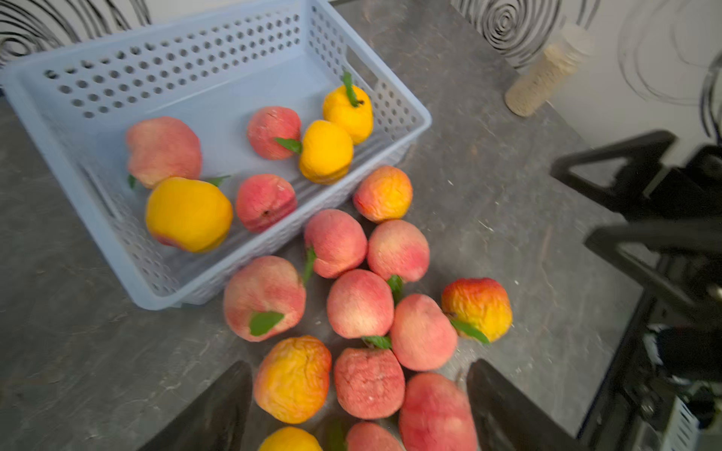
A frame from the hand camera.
Which side edge, left or right, would the red peach @ (164, 144) leave the frame through if it took the longest horizontal path out?
right

To get the basket @ (246, 57) out of the picture by the shortest sideways route, do I slide it right or left?
left

Pulling the red peach @ (164, 144) to centre it in the picture: is the trailing edge its left or right side?
left

Relative to the pink peach @ (267, 202), does the gripper go away from or toward it when sliding slightly left in the camera's view?
toward

